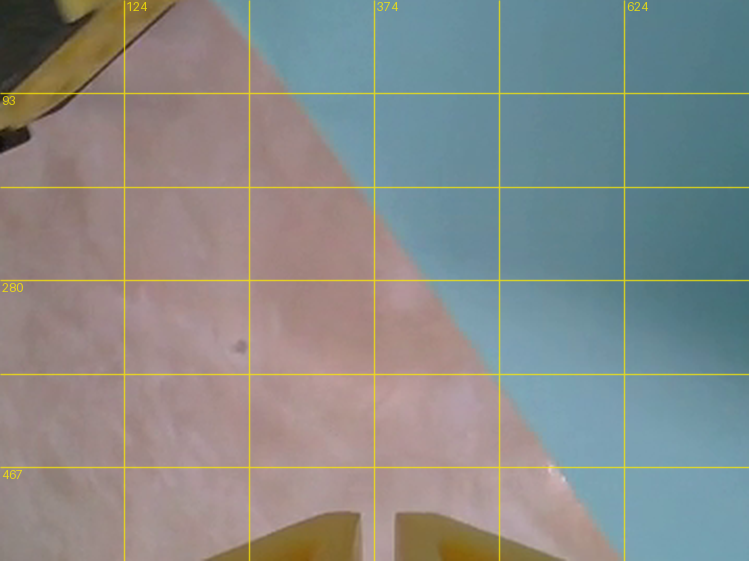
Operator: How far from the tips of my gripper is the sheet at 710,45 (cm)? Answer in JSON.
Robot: {"answer_cm": 8.5}
